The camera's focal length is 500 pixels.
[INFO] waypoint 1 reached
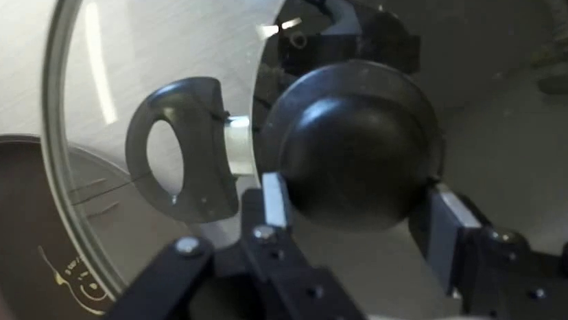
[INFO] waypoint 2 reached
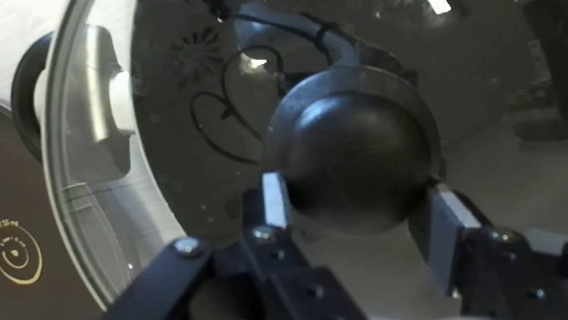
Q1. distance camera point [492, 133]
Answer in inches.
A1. 7.8 inches

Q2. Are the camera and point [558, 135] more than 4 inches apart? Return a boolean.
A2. True

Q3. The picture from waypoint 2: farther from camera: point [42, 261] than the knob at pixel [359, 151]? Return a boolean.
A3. True

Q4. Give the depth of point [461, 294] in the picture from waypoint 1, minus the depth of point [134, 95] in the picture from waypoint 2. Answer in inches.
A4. -2.7 inches

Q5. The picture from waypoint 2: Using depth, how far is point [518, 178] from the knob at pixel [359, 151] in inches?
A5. 3.3 inches

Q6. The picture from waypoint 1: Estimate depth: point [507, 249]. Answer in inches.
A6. 4.9 inches

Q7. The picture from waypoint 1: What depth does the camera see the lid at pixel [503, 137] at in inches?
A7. 7.8 inches

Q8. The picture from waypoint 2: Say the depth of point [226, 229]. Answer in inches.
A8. 8.6 inches

